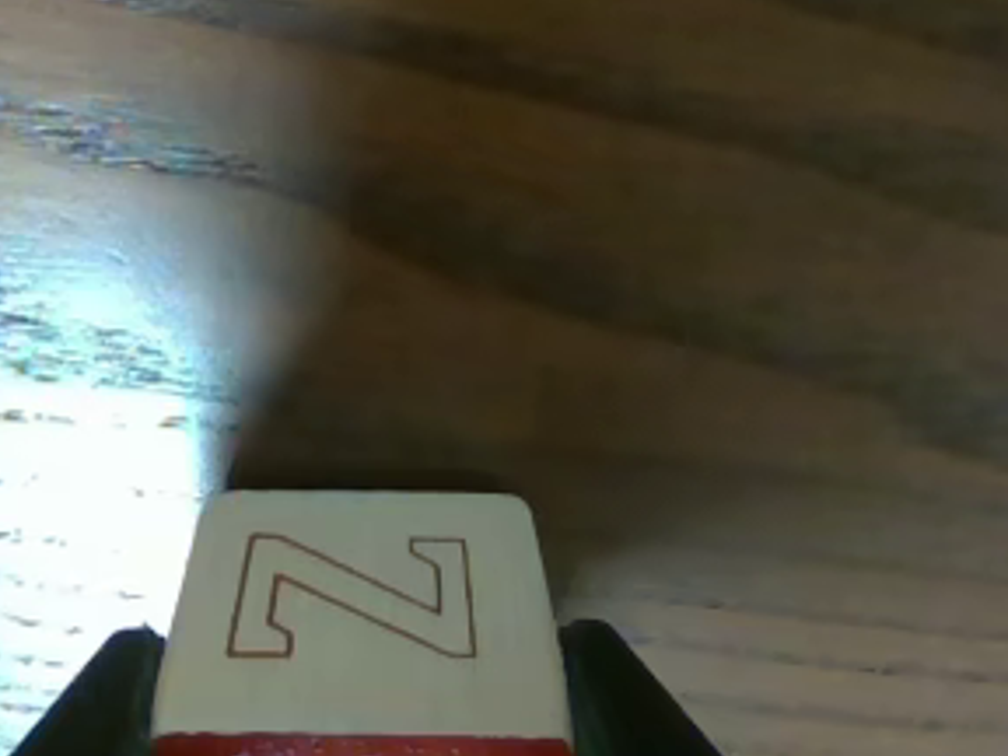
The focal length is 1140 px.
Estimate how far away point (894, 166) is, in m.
0.094
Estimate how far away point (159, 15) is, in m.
0.095
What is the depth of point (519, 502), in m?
0.099
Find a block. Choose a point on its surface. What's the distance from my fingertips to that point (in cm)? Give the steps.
Where the fingertips would meet: at (340, 716), depth: about 9.5 cm
Block: at (358, 708), depth: about 7.7 cm
Forward = object depth - fingertip depth = 7.7 - 9.5 = -1.8 cm
Right of the fingertips: about 0.1 cm
Down from the fingertips: about -0.7 cm
Straight-line distance = sqrt(forward^2 + right^2 + down^2) = sqrt((-1.8)^2 + 0.1^2 + (-0.7)^2) = 1.9 cm
